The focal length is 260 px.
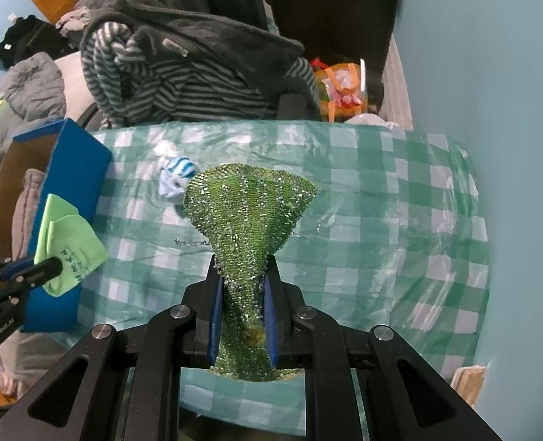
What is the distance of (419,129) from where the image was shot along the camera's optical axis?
567mm

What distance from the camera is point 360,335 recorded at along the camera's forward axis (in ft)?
0.244

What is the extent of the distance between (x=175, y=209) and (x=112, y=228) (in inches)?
4.26

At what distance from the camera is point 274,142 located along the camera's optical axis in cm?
32.3

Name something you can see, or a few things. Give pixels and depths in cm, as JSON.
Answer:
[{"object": "green sequined cloth", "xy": [249, 213], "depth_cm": 10.8}]

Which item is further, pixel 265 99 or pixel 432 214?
pixel 265 99

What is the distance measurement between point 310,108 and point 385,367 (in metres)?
0.493

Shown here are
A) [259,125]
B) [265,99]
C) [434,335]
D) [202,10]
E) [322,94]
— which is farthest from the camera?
[322,94]

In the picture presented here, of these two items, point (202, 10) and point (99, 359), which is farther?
point (202, 10)

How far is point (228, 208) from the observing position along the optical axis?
109 mm

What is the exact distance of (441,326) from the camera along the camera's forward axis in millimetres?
232

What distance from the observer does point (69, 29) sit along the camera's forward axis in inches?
42.21

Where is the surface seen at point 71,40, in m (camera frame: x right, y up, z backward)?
(-1.537, 1.399, -1.155)

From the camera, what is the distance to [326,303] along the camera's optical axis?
26.3 centimetres

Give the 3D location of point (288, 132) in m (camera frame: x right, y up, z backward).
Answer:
(0.024, 0.115, -0.323)

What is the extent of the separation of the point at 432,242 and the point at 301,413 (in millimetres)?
245

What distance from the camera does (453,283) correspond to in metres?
0.241

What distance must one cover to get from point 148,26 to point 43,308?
527mm
